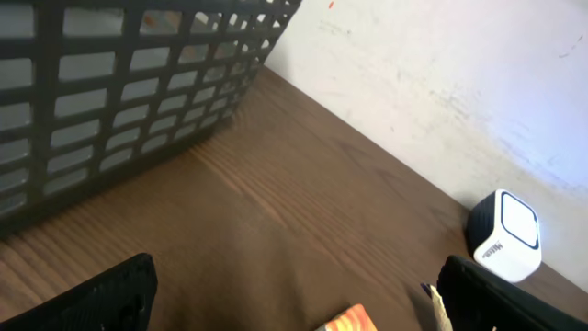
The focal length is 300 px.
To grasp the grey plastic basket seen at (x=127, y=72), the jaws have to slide left.
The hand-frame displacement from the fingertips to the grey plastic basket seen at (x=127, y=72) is 3.6 inches to the left, 1.8 inches up and 3.8 inches forward.
